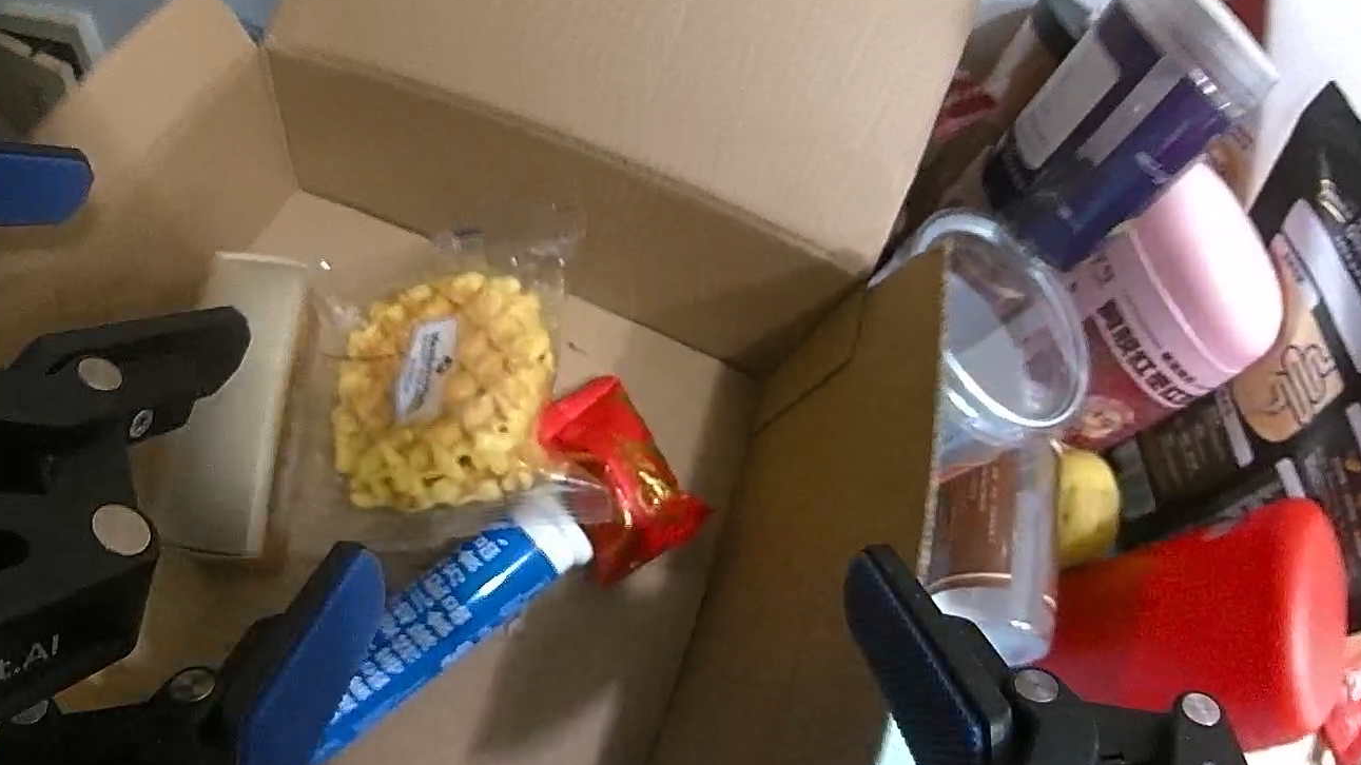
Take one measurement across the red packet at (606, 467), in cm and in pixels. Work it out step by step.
True size ≈ 6.3 cm
Endpoints: (564, 397), (659, 554)
Size in pixels = √((659 - 564)² + (554 - 397)²) = 184 px
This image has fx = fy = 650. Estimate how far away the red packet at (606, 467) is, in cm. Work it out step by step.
Distance from the camera = focal length × true size / size in pixels = 650 × 6.3 / 184 = 22.3 cm
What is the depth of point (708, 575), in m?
0.23
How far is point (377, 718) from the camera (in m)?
0.17
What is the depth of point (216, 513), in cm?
16.1
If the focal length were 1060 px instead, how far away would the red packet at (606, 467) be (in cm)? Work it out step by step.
Distance from the camera = focal length × true size / size in pixels = 1060 × 6.3 / 184 = 36.3 cm
